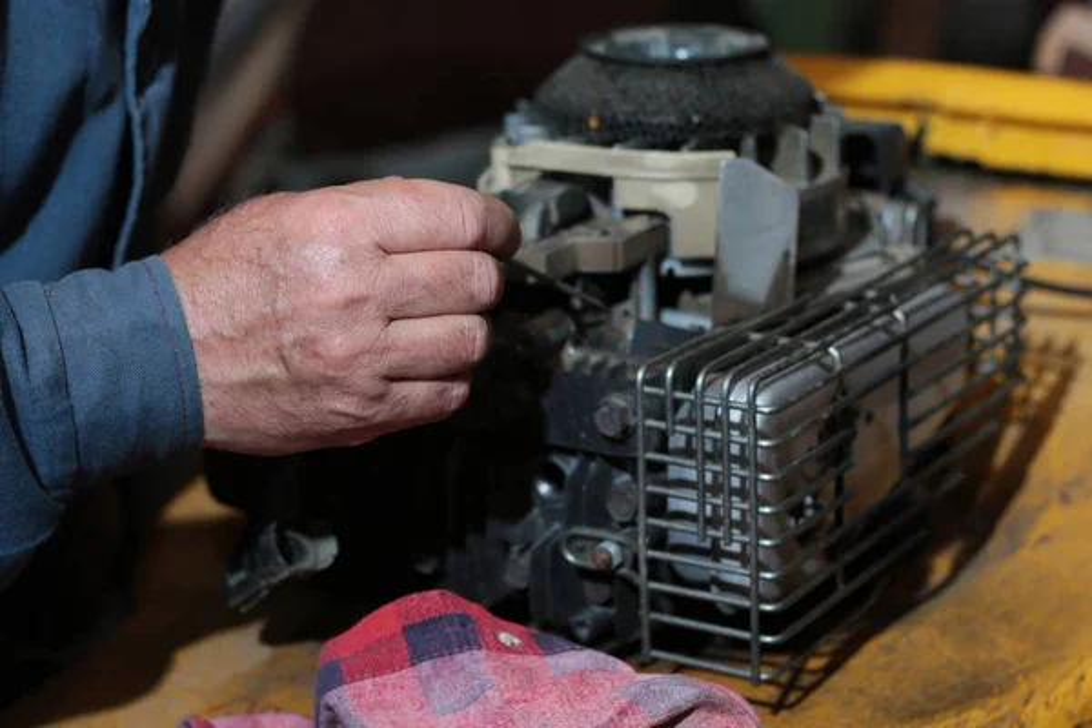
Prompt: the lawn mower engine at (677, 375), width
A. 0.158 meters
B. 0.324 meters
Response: B

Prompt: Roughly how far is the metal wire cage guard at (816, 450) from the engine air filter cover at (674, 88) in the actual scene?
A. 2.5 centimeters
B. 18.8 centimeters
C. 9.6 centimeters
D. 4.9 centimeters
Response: B

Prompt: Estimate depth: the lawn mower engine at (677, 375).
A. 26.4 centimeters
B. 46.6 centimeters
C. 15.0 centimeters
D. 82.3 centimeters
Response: D

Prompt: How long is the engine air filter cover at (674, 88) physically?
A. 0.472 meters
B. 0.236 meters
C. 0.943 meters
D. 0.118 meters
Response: D

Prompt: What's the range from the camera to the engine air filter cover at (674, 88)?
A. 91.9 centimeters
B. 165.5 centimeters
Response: A

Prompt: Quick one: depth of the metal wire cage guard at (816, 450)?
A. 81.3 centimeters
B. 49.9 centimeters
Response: A

